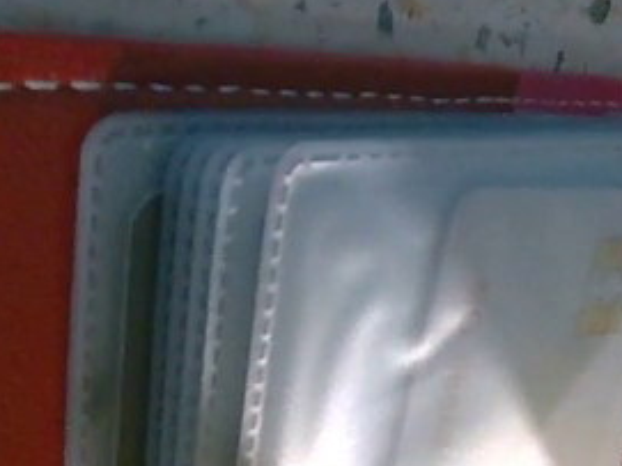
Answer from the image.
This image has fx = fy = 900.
Which is closer: the white VIP card at (586,338), the red card holder at (1,359)?
[A] the white VIP card
[B] the red card holder
=> [B] the red card holder
Which is closer: the surface at (602,460), the surface at (216,453)?
[A] the surface at (216,453)
[B] the surface at (602,460)
=> [A] the surface at (216,453)
How far does the surface at (572,198) lie from the point of view of this shot?
[A] 5cm
[B] 9cm
=> [B] 9cm
What's the camera's distance to the surface at (499,285)?
[A] 15cm
[B] 8cm
=> [B] 8cm
Give me the range from the camera to the surface at (214,361).
[A] 3cm
[B] 7cm
=> [B] 7cm
Depth estimate for the surface at (230,425), please.
[A] 4cm
[B] 7cm
[C] 14cm
[D] 2cm
=> [B] 7cm
Need depth of the surface at (278,102) from the camera.
[A] 8cm
[B] 4cm
=> [A] 8cm
